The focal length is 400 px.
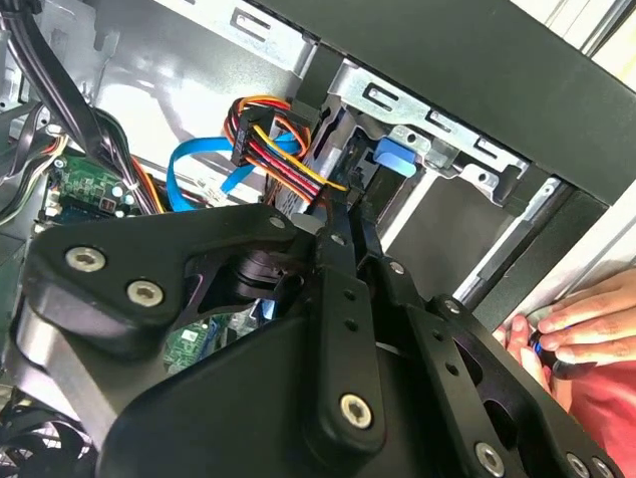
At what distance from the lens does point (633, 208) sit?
0.372 metres

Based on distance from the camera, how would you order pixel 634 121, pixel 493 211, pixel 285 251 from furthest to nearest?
pixel 493 211
pixel 634 121
pixel 285 251

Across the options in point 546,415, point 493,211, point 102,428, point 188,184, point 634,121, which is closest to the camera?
point 102,428

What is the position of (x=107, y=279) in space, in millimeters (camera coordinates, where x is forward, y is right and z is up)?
(70, -38, -7)

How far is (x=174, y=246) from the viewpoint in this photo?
0.086 m

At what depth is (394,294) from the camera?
11.3 cm

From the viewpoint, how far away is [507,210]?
6.25 inches

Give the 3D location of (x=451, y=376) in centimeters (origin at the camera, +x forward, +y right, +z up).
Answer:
(8.4, 2.8, -2.9)

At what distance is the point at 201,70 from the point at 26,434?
1.088 feet

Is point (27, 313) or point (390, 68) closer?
point (27, 313)

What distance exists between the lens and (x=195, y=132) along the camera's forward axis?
0.300m

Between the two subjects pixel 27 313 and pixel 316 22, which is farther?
pixel 316 22

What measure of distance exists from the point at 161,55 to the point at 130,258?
24.4 centimetres

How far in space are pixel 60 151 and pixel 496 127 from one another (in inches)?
10.83

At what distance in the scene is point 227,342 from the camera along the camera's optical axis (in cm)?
33.4

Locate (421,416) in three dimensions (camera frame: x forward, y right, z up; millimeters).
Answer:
(79, 21, -35)

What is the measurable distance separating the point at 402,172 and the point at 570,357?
0.340 meters

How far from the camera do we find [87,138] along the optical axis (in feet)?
0.611

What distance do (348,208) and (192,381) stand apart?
0.101 metres

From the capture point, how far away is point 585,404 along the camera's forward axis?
0.532m

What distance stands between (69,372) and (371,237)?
99 mm

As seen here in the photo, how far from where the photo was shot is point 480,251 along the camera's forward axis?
18.3 cm

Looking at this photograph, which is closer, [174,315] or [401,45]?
[174,315]
